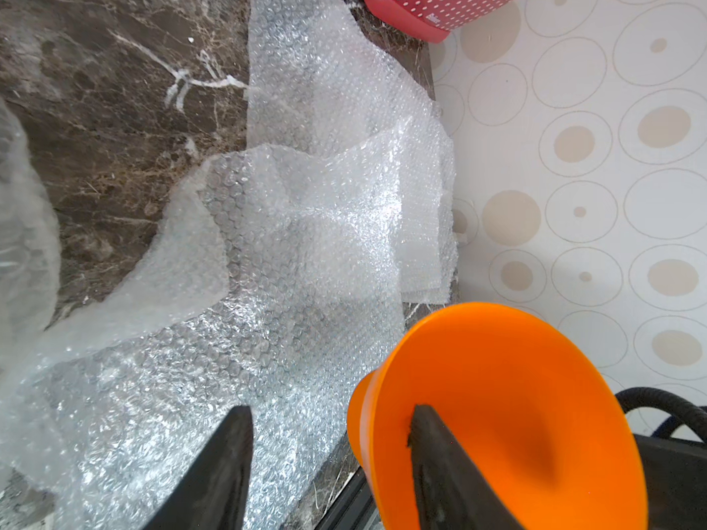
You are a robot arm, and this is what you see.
Horizontally speaking, is the bubble wrap sheet at <254, 310> right of the tool tip? Answer yes or no. Answer: No.
What's the forward offset of the bubble wrap sheet at <254, 310> from the fingertips along the tool axis? Answer: 15.7 centimetres.
